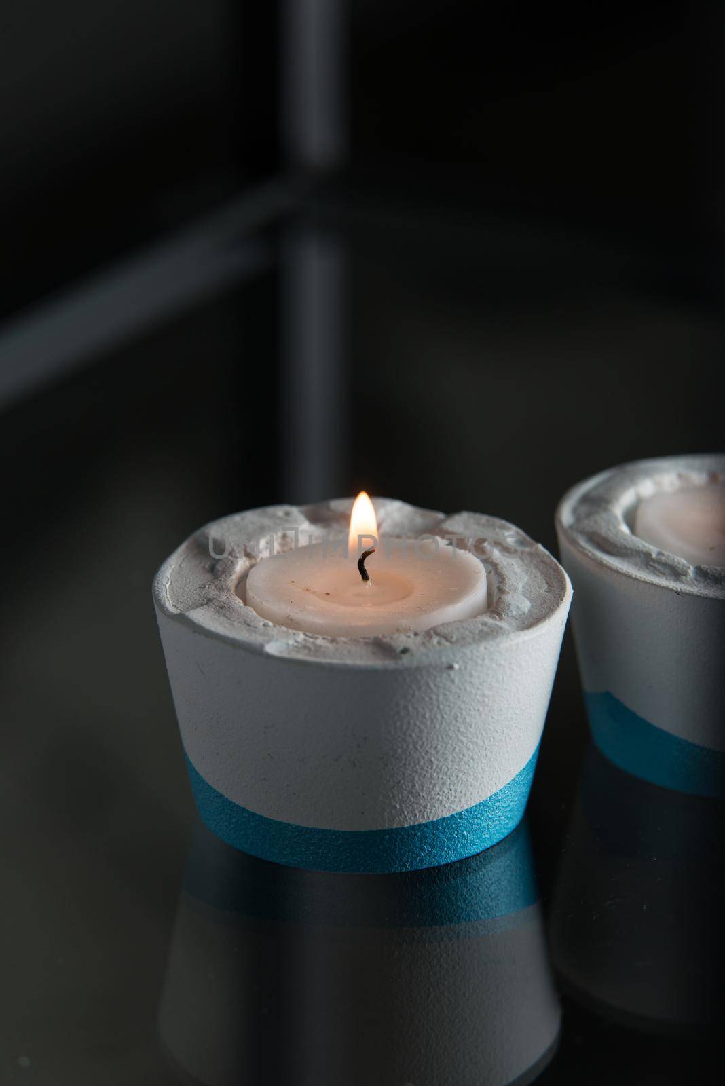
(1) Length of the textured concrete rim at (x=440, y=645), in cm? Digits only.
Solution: 6.6
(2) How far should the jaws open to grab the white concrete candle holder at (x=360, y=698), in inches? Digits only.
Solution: 2.3
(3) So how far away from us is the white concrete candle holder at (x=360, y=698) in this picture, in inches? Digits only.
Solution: 11.3
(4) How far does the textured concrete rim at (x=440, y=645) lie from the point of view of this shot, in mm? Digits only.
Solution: 291
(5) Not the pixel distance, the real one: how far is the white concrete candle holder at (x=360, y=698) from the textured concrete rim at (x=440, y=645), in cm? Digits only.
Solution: 1.5
